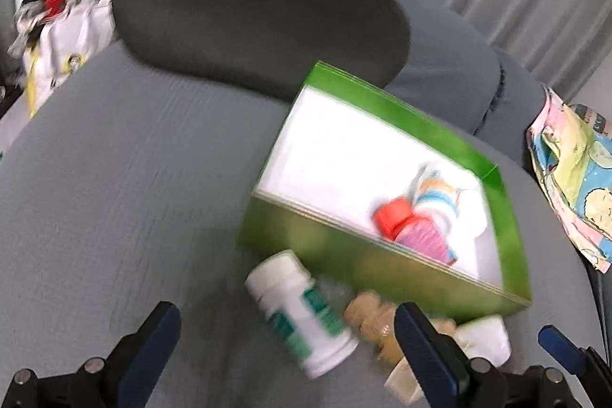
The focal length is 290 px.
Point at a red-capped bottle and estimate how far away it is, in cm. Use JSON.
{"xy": [413, 227], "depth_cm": 24.2}
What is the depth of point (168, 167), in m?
0.24
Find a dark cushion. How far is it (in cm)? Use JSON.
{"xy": [262, 7], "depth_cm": 27.1}
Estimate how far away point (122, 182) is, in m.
0.21
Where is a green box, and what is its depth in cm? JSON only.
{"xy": [389, 276], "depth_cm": 20.4}
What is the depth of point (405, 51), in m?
0.30
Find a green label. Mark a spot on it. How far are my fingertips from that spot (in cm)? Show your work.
Where the fingertips would meet: at (290, 301), depth ~ 13.1 cm
Green label: at (323, 308), depth ~ 18.0 cm
Forward = object depth - fingertip depth = 18.0 - 13.1 = 4.9 cm
Right of the fingertips ~ 2.1 cm
Down from the fingertips ~ 1.8 cm
Straight-line distance = sqrt(forward**2 + right**2 + down**2) = sqrt(4.9**2 + 2.1**2 + 1.8**2) = 5.6 cm
